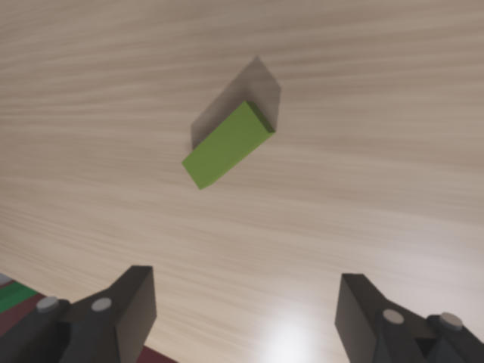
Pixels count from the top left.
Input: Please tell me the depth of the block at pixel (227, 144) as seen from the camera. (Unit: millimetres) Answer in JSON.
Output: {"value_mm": 184}
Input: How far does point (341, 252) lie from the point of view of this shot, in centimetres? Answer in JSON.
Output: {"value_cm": 18.4}
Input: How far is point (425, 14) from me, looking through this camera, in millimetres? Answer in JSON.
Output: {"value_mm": 135}
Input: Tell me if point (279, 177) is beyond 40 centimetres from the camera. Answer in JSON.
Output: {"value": false}
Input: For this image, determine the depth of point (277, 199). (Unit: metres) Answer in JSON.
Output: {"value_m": 0.196}
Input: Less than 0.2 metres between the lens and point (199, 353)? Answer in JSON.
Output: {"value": false}
